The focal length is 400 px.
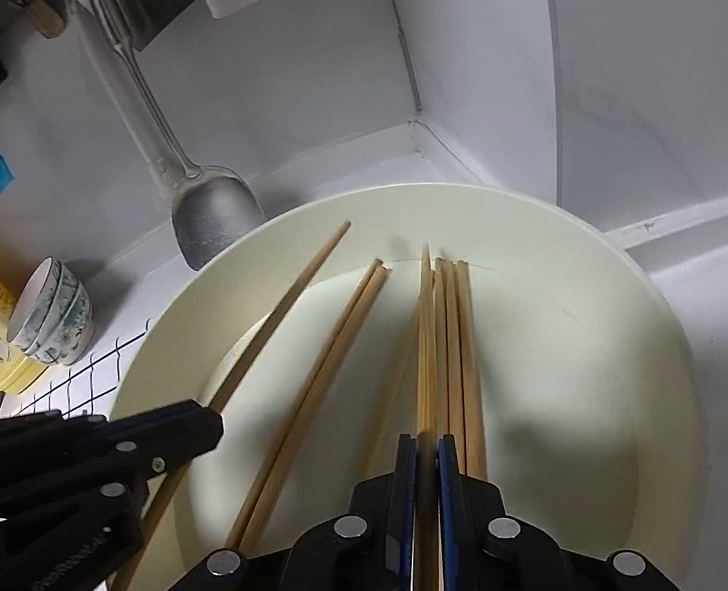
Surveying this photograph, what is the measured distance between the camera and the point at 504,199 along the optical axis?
0.204 m

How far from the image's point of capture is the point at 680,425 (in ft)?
0.350

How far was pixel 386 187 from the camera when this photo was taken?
24.0cm

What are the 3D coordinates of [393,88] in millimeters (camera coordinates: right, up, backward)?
(23, 224, -389)

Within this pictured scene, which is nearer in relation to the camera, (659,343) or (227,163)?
(659,343)

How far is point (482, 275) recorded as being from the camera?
238mm

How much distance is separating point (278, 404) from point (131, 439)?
0.382ft

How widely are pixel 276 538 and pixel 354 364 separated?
10.6 centimetres

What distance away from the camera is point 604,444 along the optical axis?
5.90 inches

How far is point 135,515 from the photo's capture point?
0.083 metres

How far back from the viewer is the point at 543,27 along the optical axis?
0.447ft

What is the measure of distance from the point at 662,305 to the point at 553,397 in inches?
2.83

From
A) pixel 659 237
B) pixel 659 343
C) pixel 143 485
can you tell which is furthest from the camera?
pixel 659 237

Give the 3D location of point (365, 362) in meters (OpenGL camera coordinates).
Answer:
(0.001, -0.038, -0.225)

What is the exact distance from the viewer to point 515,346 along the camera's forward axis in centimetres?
20.1

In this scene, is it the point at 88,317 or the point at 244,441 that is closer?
the point at 244,441

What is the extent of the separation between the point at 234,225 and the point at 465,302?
23.3cm

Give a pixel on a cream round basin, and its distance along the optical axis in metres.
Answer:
[669, 370], 0.122 metres
